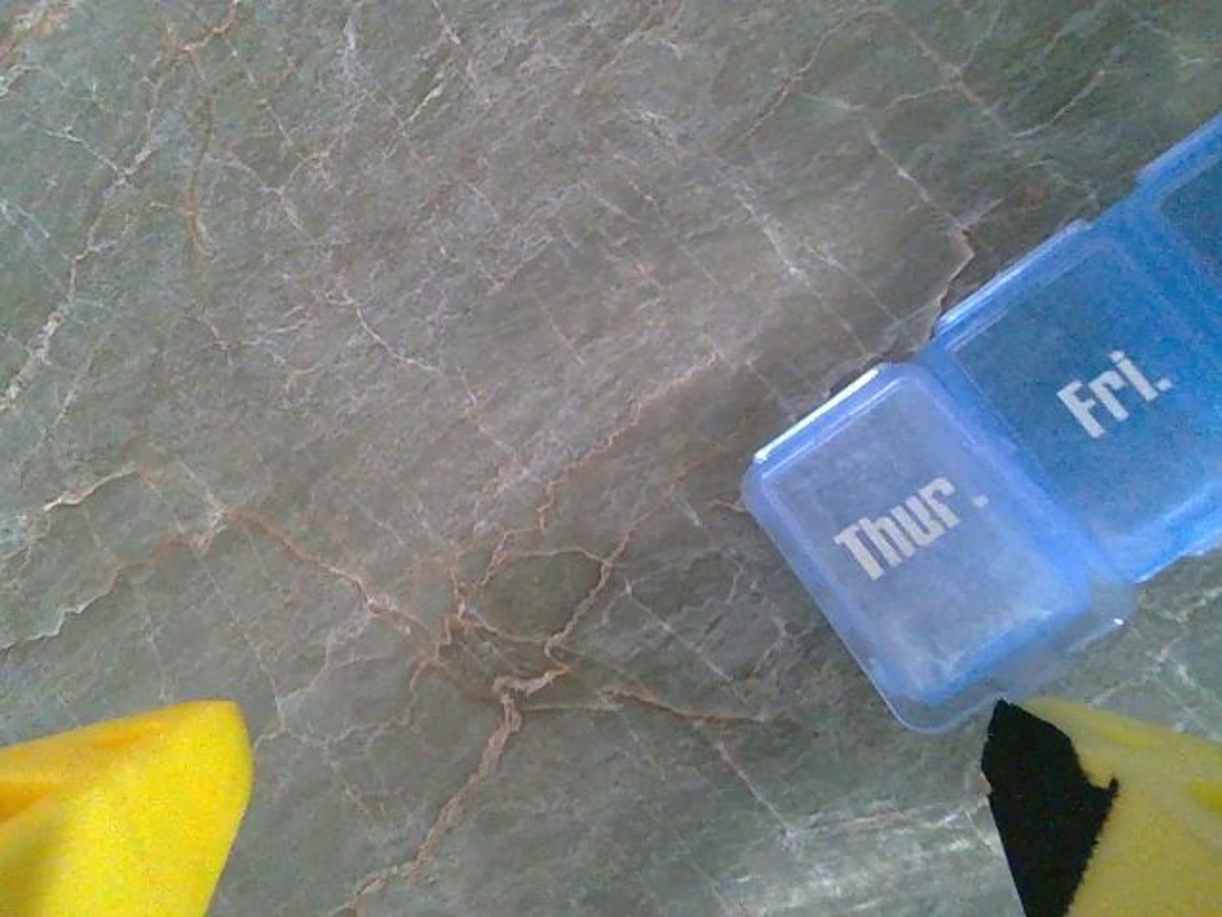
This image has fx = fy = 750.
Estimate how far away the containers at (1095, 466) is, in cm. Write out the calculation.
True size ≈ 4.2 cm
Endpoints: (971, 297), (1168, 565)
Size in the image = √((1168 − 971)² + (565 − 297)²) = 333 px
Distance from the camera = focal length × true size / size in the image = 750 × 4.2 / 333 = 9.5 cm
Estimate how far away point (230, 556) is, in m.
0.144
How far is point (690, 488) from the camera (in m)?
0.125
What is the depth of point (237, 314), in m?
0.142
